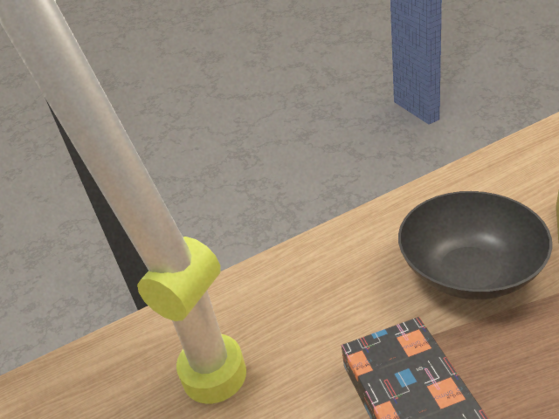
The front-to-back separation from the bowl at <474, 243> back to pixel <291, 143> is 1829mm.
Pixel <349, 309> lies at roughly 720mm from the camera.
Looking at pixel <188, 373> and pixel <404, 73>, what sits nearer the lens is pixel <188, 373>.
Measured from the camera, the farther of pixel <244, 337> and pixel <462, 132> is pixel <462, 132>.
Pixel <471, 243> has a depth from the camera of 766mm.
